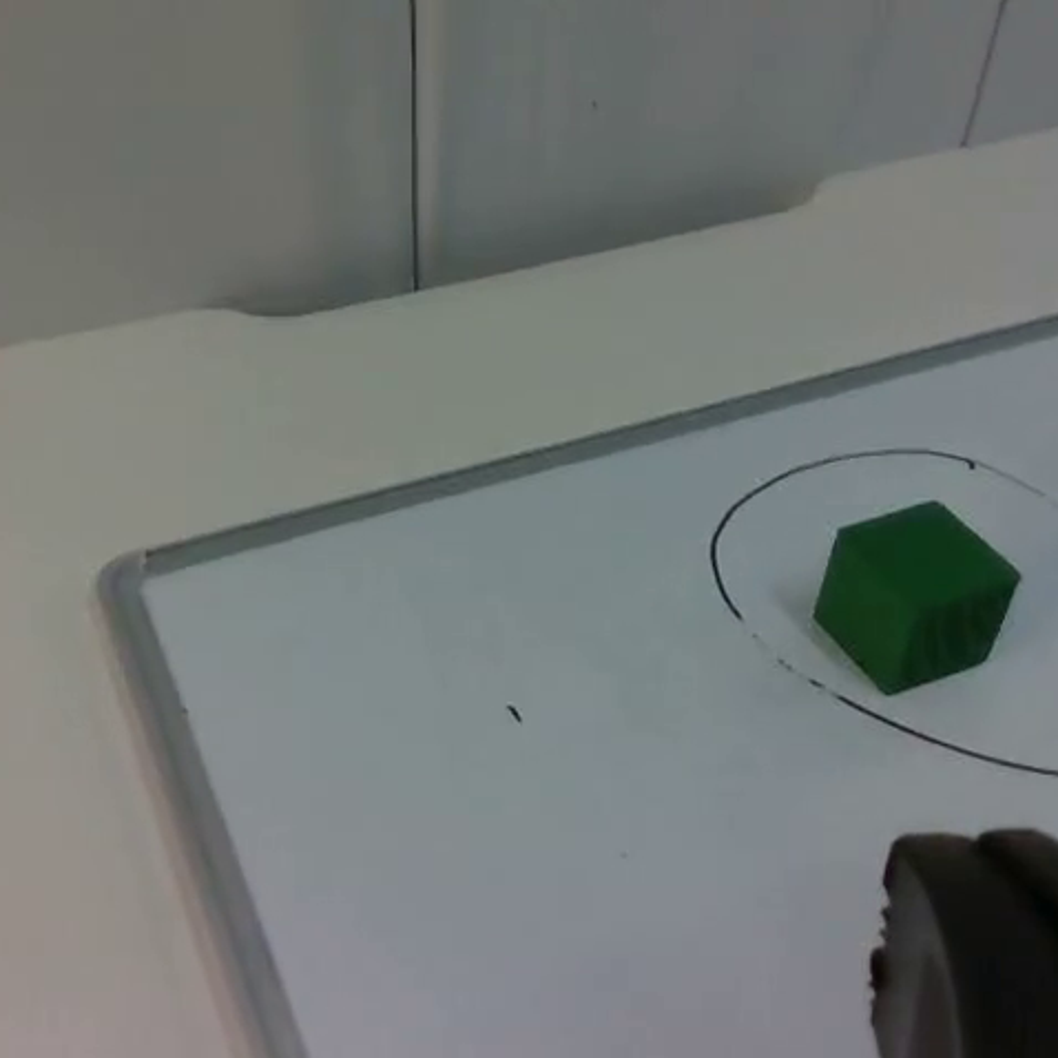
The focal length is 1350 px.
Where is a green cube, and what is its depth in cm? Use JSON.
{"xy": [913, 598], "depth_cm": 51.1}
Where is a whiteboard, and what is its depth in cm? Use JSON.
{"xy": [538, 784], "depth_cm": 50.9}
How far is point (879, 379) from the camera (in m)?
0.713
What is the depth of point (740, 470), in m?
0.653
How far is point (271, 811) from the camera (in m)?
0.500
